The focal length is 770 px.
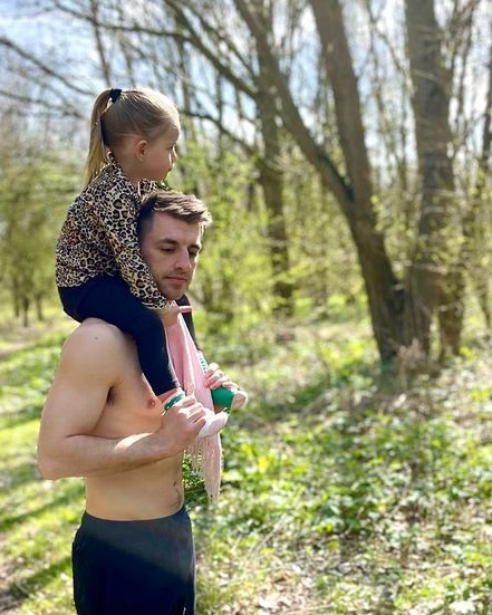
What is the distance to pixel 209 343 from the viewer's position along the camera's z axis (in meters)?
14.0

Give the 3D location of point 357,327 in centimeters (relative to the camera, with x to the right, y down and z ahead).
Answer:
(209, 39, 1492)

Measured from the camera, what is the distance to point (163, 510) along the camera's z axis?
2.32m

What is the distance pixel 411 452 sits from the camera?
6490 millimetres

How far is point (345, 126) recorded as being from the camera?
943cm

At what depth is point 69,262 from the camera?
7.33 ft

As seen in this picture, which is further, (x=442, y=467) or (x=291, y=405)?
(x=291, y=405)

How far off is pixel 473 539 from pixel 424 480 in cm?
100

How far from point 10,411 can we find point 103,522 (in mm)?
10636

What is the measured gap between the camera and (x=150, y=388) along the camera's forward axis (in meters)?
2.27

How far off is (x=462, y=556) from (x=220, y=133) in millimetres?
10051

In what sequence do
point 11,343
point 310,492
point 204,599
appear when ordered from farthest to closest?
point 11,343 > point 310,492 > point 204,599

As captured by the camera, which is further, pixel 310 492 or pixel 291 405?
pixel 291 405

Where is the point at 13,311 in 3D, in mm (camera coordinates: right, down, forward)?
(-12610, 240, 41023)

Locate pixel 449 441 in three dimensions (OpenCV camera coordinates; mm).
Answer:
(1691, 1130, 6633)

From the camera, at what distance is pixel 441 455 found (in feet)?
20.7

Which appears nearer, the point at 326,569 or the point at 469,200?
the point at 326,569

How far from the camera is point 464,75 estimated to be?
41.5ft

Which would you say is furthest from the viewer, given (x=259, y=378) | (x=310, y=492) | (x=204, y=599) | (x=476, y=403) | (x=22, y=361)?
(x=22, y=361)

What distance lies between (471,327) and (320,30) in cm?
498

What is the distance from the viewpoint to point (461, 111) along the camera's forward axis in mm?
12777

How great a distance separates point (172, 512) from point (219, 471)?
326 millimetres

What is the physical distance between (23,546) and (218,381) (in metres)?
4.09
